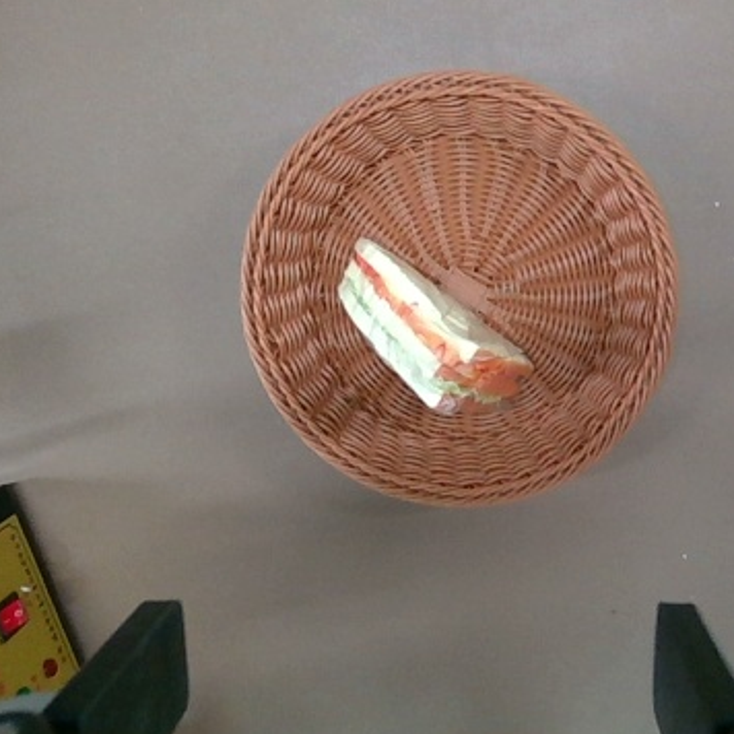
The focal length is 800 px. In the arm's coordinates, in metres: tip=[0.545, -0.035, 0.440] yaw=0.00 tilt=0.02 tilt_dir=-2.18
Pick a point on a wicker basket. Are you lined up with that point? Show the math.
Wicker basket: at (483, 178)
Going straight down, the gripper lands at: (467, 353)
Error right in the picture ≈ 0.011 m
Error up in the picture ≈ 0.105 m
Picture right, in the arm's axes = (cos(yaw), sin(yaw)) = (cos(0.00), sin(0.00)) = (1.000, 0.000)
Picture up, in the arm's axes = (-sin(yaw), cos(yaw)) = (0.000, 1.000)
Move = error right × picture right + error up × picture up = 0.011 × (1.000, 0.000) + 0.105 × (0.000, 1.000) = (0.011, 0.105) m
Target = tip + move = (0.545, -0.035) + (0.011, 0.105) = (0.556, 0.070) m
Distance to move = √(0.011² + 0.105²) = 0.106 m
Lined up (within 0.02 m)? 0.106 ≥ 0.02, so no
